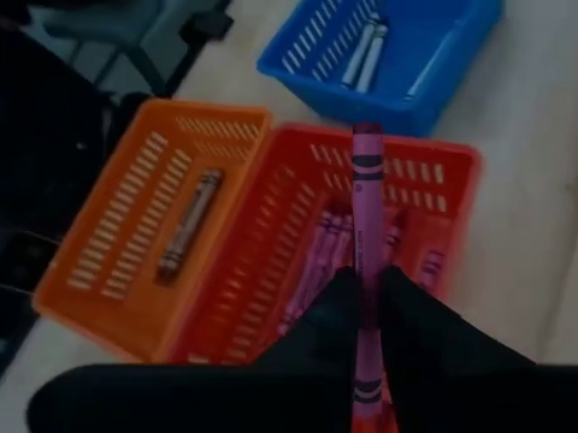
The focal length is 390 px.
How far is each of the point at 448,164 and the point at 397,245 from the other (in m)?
0.060

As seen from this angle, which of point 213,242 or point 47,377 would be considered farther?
point 47,377

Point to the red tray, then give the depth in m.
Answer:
(444,170), 0.175 m

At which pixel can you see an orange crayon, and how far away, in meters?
(186,223), 0.280 meters

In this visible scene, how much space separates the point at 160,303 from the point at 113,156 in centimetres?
10.1

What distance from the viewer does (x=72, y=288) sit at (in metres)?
0.247

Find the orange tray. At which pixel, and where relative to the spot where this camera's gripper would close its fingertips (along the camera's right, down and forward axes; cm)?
(96, 229), offset (-14.2, -1.1, 15.0)

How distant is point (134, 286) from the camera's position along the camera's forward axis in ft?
0.912

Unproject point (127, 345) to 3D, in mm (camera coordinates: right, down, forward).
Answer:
(-81, 65, 204)

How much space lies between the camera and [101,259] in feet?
0.860

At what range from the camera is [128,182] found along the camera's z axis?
27.4 centimetres

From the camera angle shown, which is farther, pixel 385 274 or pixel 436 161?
pixel 436 161

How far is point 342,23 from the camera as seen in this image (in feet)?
0.904

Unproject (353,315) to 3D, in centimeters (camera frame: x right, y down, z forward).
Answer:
(1.3, 2.0, 7.7)

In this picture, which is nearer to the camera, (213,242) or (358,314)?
(358,314)

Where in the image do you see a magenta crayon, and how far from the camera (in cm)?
(366,194), 9.8 cm

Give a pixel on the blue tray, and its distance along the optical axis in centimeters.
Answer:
[444,60], 19.4 centimeters

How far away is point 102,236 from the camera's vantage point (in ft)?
0.859

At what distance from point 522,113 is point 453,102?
0.041 meters

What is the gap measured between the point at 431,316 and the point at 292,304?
0.155m

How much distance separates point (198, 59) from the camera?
37.4cm

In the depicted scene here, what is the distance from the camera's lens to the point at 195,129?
10.91 inches
